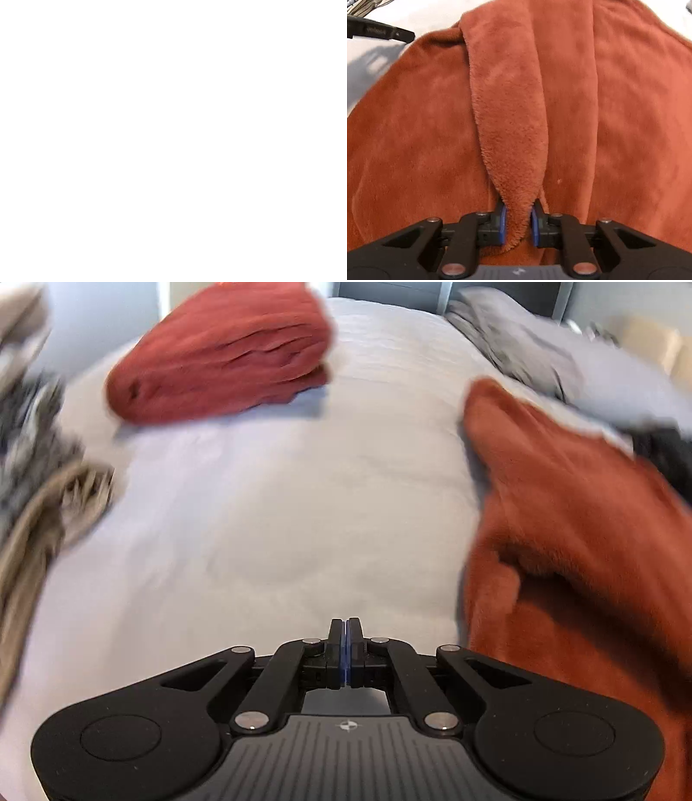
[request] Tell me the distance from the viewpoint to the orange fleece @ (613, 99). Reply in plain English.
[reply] The distance from the camera to the orange fleece @ (613, 99) comes out to 0.209 m.
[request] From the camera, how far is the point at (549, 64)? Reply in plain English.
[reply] The depth at the point at (549, 64) is 0.220 m.
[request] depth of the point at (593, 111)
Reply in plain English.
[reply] The point at (593, 111) lies at roughly 0.197 m from the camera.
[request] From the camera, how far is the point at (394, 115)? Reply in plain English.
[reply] From the viewpoint of this photo, the point at (394, 115) is 0.206 m away.
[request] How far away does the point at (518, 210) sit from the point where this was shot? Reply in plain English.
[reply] The depth at the point at (518, 210) is 0.118 m.
